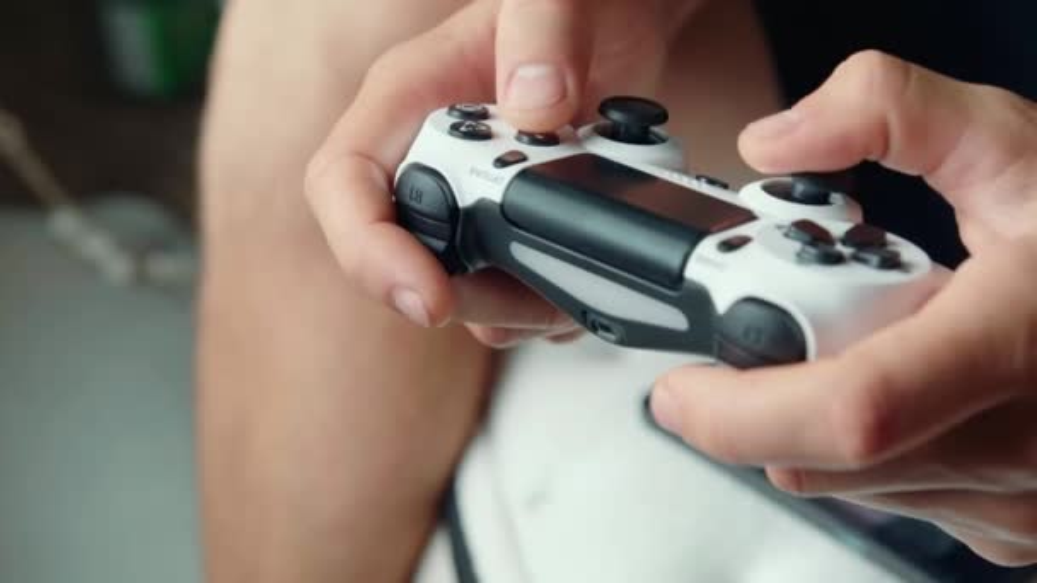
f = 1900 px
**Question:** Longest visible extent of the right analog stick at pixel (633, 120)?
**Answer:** 0.7 inches

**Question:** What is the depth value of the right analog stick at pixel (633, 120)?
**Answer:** 21.3 inches

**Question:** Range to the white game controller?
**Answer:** 19.1 inches

